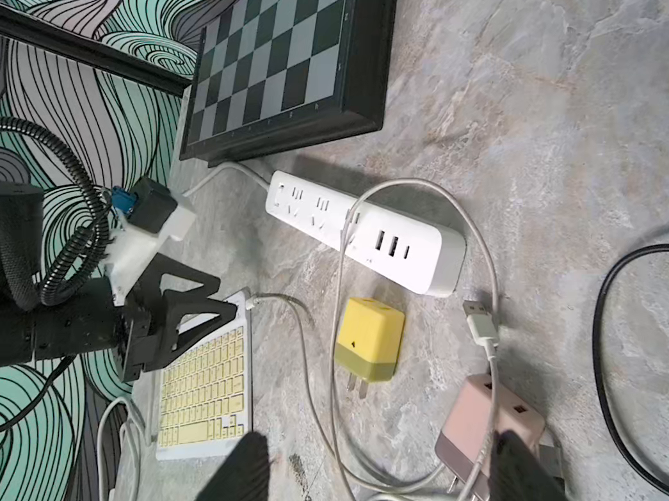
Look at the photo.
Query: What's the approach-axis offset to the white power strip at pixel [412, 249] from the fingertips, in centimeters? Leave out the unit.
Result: 17.1
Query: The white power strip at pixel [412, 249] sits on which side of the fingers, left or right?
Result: right
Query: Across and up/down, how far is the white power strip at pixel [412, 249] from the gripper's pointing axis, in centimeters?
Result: right: 2.5; down: 5.5
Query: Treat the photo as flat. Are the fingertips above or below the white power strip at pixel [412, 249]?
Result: below
